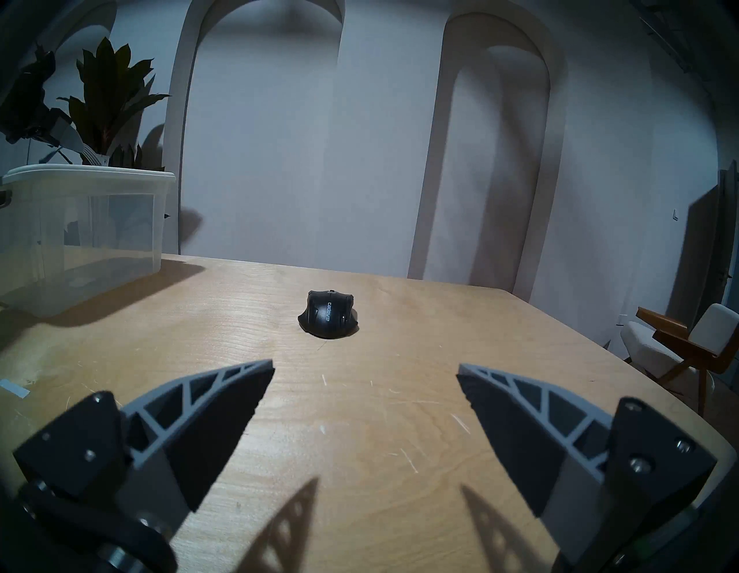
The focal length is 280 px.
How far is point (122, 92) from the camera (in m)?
0.914
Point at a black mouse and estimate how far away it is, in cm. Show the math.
Pixel: (327, 317)
Opposite edges: (299, 315), (352, 313)
Size in the image = √((352 − 299)² + (315 − 313)²) = 53 px
Real size ≈ 6.8 cm
Depth = focal length × real size / size in the image = 280 × 6.8 / 53 = 35.9 cm
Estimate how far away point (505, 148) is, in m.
1.605
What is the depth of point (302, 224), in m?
1.575
